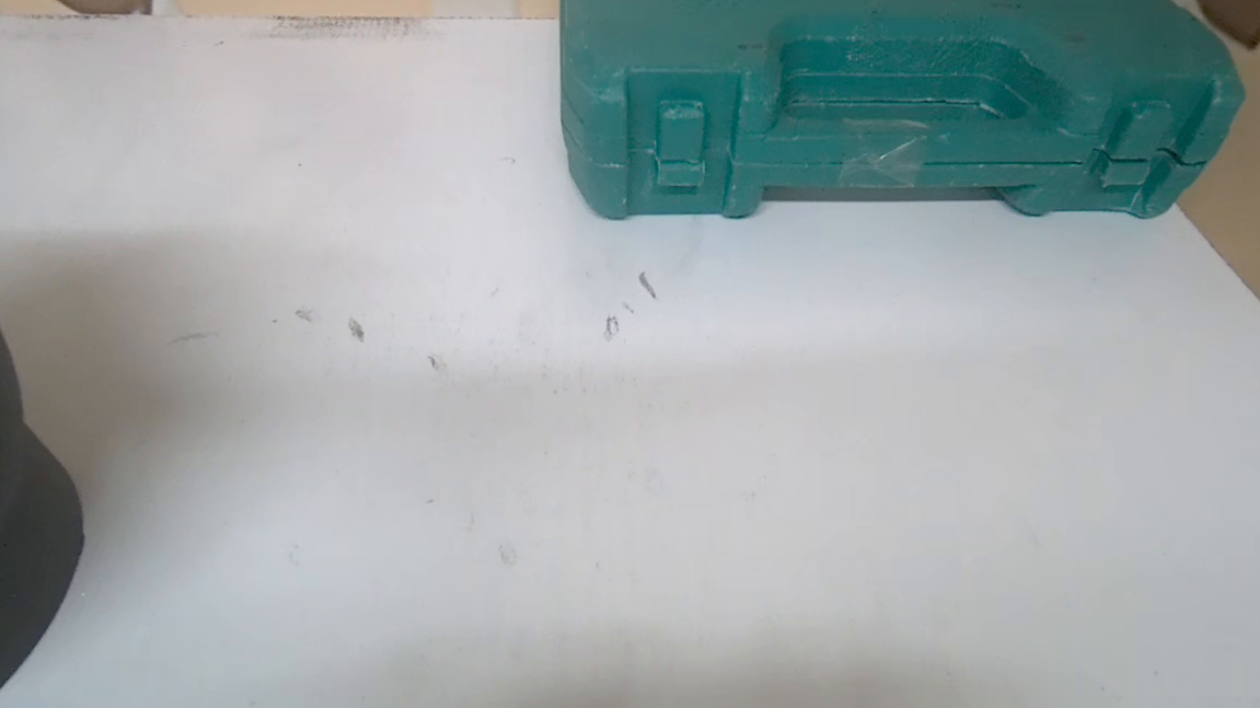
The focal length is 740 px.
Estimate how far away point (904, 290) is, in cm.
26.7
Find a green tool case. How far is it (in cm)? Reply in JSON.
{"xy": [863, 38], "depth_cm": 26.8}
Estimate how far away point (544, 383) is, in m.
0.23
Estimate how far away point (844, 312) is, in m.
0.26
